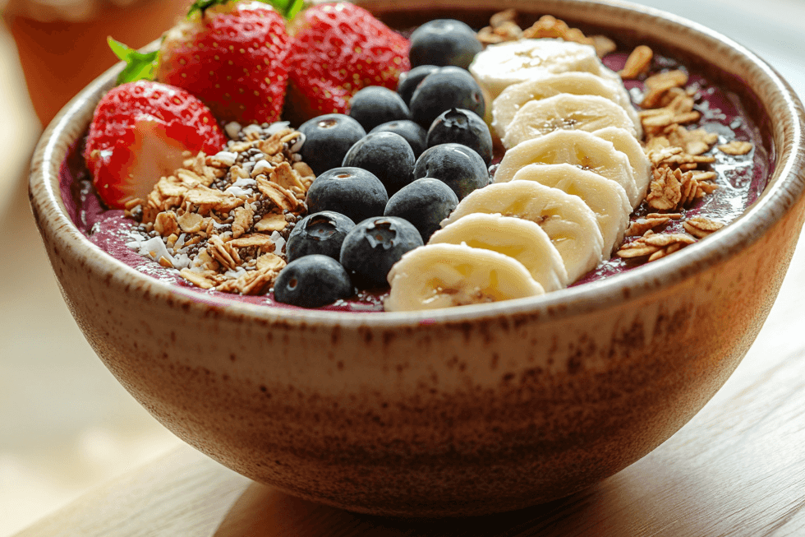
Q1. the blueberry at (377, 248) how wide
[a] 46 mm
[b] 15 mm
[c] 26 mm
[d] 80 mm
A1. b

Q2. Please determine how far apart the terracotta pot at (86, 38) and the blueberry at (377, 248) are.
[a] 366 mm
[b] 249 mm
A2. a

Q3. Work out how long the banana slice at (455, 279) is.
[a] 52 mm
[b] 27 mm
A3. b

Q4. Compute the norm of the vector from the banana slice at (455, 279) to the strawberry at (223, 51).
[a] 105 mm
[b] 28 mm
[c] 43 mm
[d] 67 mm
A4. a

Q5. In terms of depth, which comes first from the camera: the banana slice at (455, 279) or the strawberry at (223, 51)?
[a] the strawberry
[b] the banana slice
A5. b

